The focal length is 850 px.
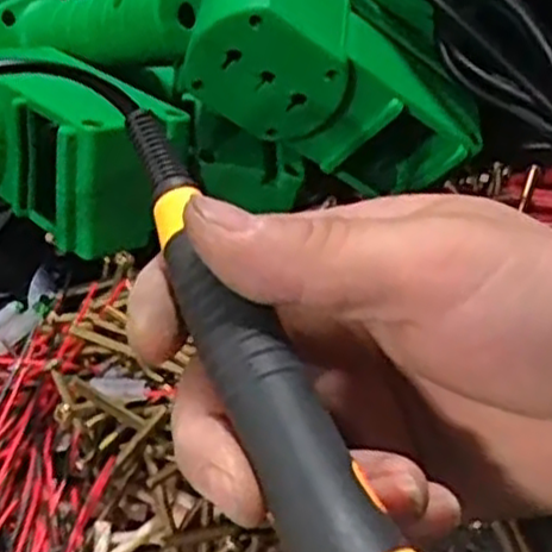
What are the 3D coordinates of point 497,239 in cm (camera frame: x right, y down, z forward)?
(4.6, -0.8, 17.8)

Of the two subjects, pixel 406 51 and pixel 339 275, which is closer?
pixel 339 275

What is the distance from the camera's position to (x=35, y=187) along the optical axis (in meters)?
0.325

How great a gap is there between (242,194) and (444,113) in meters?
0.084

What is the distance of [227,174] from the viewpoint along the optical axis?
1.070ft

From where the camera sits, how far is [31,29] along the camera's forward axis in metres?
0.394

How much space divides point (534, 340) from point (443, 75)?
18.8cm

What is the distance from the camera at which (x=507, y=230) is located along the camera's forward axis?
0.593 ft

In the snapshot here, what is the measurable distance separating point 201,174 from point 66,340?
8.4cm

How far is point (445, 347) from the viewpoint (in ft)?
0.594

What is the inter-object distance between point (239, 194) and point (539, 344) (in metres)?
0.176

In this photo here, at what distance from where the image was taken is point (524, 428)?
0.637 feet

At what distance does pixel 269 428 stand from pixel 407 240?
0.048m

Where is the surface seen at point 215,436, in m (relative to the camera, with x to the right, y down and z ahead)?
(-0.012, 0.033, 0.177)

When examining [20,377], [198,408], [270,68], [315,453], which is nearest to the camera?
[315,453]

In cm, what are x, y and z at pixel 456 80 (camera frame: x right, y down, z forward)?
(7.2, -7.8, 33.7)

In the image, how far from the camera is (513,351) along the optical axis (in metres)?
0.176

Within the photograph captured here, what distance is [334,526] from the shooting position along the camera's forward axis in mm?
158

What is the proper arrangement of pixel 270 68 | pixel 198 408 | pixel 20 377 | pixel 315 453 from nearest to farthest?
pixel 315 453 < pixel 198 408 < pixel 20 377 < pixel 270 68

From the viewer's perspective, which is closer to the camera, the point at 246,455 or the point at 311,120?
the point at 246,455

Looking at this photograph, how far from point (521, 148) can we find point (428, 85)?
0.284ft

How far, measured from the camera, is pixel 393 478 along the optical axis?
0.173 m

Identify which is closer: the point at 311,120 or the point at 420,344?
the point at 420,344
